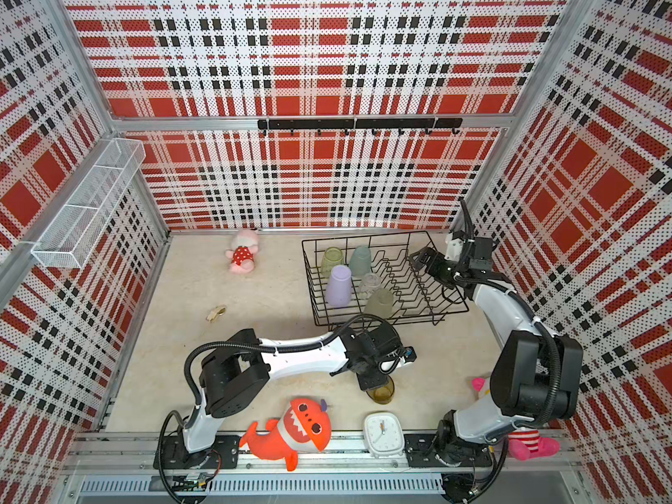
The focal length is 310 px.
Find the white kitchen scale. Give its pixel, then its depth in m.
(384, 431), 0.753 m
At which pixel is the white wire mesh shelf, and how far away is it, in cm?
(87, 213), 75.5 cm
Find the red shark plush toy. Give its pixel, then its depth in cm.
(307, 423), 71.1 cm
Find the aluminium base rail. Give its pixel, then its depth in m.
(100, 467), 0.730 m
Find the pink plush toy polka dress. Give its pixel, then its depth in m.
(244, 243), 1.107 m
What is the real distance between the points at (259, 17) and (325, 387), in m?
0.96
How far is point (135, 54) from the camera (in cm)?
78.7
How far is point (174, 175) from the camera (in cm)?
108.3
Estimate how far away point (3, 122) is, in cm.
60.0
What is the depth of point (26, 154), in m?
0.65
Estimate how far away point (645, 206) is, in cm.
58.8
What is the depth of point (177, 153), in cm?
100.6
